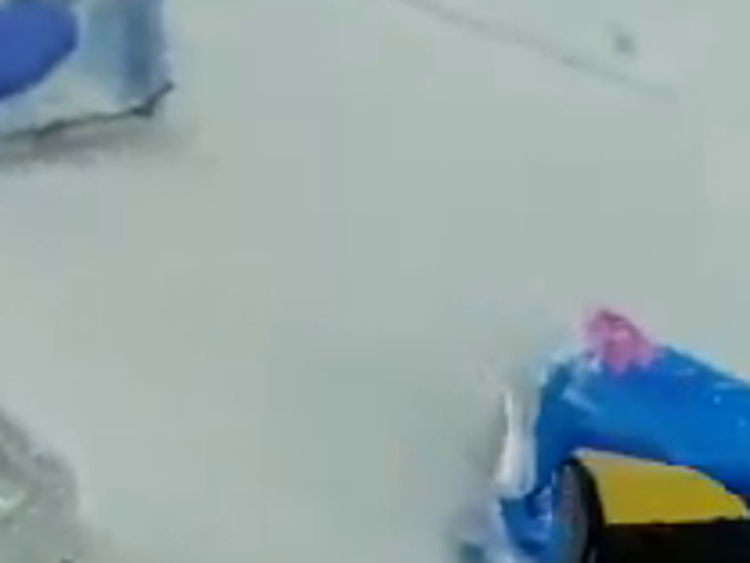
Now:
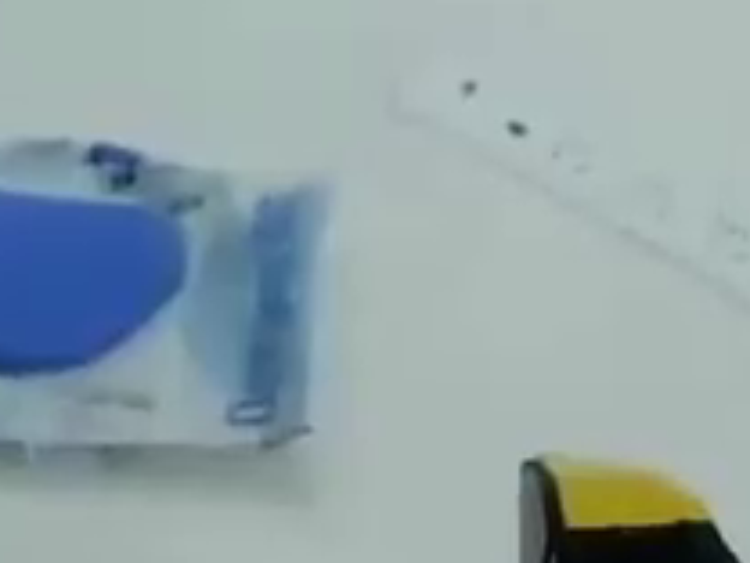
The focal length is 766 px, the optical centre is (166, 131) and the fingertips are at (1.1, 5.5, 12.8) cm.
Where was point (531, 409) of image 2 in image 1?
[368, 122]
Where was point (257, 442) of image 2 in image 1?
[140, 105]
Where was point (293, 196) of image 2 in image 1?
out of view
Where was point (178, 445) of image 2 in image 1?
[85, 117]
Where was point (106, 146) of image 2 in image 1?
out of view
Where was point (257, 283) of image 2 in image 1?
[125, 22]
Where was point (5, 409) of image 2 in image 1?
out of view
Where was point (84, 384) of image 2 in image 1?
[14, 101]
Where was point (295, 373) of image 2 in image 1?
[159, 66]
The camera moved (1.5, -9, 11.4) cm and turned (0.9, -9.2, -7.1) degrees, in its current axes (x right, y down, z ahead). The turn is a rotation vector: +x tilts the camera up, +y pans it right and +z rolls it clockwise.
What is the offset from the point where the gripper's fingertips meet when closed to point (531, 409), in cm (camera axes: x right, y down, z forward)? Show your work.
In image 1: (368, 122)
Lens distortion: too large to triangulate
Estimated depth ~ 21.8 cm
Right of the camera ~ 11.9 cm
Down from the camera ~ 9.1 cm
Offset = (right, down, depth) - fingertips = (11.9, 9.1, 21.8) - (1.1, 5.5, 12.8) = (10.8, 3.6, 9.0) cm
Between the fingers? no
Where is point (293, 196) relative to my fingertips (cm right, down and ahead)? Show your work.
In image 1: out of view, so can't triangulate
Estimated depth ~ 25.3 cm
Right of the camera = (x - centre x) * depth / focal length = (293 - 166) * 25.3 / 766 = 4.2 cm
Down from the camera = (y - centre y) * depth / focal length = (196 - 131) * 25.3 / 766 = 2.1 cm
Offset = (right, down, depth) - fingertips = (4.2, 2.1, 25.3) - (1.1, 5.5, 12.8) = (3.1, -3.4, 12.5) cm
Between the fingers? no
